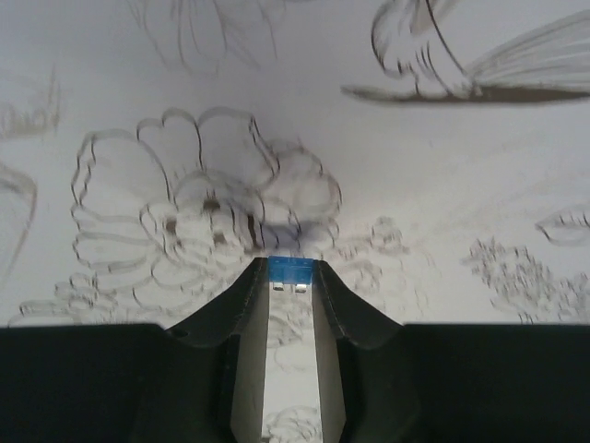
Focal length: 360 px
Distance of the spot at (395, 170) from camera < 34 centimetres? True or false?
true
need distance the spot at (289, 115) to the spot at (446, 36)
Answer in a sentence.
The distance separating the spot at (289, 115) and the spot at (446, 36) is roughly 5.5 centimetres.
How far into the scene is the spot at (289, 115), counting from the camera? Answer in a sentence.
From the lens, the spot at (289, 115) is about 12.3 centimetres away.
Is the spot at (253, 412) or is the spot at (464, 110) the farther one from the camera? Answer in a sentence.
Of the pair the spot at (253, 412) and the spot at (464, 110), the one farther out is the spot at (464, 110).
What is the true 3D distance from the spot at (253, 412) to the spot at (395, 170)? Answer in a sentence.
The real-world distance between the spot at (253, 412) and the spot at (395, 170) is approximately 9.8 centimetres.
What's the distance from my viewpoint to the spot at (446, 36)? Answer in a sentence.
The camera is separated from the spot at (446, 36) by 11.3 centimetres.
